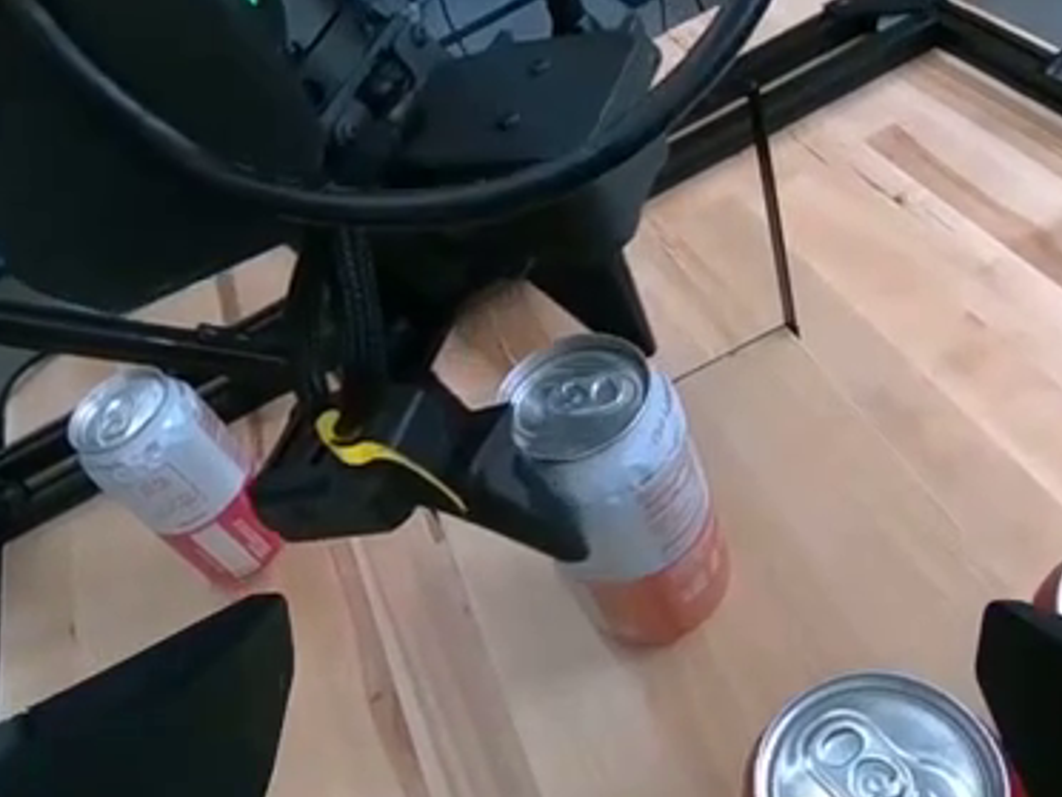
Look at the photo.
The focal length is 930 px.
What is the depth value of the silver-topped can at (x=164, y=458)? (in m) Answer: 0.454 m.
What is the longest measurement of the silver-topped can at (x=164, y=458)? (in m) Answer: 0.126 m.
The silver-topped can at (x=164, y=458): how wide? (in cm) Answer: 6.3 cm.
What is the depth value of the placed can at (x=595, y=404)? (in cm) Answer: 30.3 cm.
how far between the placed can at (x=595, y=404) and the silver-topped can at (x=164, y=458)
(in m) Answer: 0.258 m.
